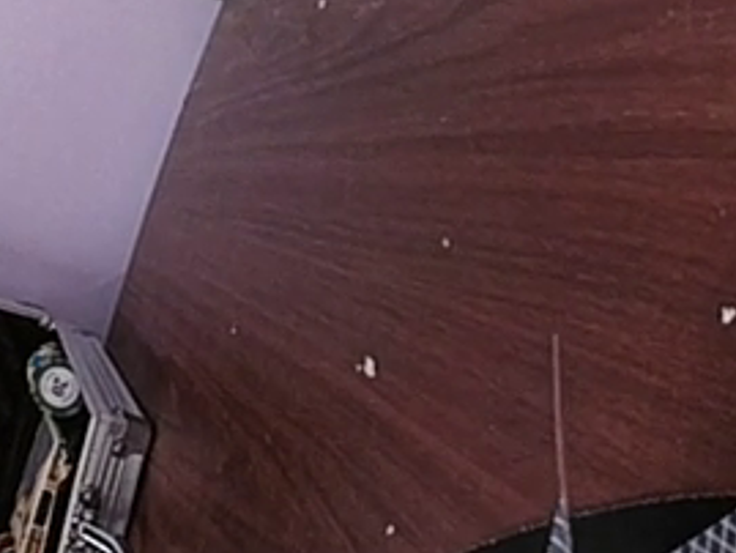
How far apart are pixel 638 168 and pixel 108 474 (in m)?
0.34

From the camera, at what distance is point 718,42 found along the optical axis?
19.5cm

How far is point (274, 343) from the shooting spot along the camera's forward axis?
35.9 centimetres

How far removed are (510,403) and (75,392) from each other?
0.43m

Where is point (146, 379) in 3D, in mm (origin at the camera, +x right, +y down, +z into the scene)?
(-122, 56, 499)

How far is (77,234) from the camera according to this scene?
25.82 inches

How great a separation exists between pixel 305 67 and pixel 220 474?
7.32 inches

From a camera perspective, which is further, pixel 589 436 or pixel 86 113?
pixel 86 113

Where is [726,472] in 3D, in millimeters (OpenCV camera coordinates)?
(66, 37, 162)

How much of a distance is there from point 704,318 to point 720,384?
15 mm

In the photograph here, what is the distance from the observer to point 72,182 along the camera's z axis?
650 mm

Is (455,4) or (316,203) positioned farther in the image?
(316,203)

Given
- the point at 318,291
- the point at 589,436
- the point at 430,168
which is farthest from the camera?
the point at 318,291

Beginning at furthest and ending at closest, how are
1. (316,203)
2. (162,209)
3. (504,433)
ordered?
(162,209), (316,203), (504,433)

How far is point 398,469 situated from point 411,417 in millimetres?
15

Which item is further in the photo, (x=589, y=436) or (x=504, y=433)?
(x=504, y=433)

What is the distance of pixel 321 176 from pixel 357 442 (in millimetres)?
123

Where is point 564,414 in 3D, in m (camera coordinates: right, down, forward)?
(0.044, 0.031, 0.205)

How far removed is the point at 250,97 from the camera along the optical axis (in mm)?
481

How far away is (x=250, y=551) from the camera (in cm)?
33.0

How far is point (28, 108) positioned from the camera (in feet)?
2.07

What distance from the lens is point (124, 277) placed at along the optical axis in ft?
2.00

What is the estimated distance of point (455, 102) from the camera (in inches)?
11.44
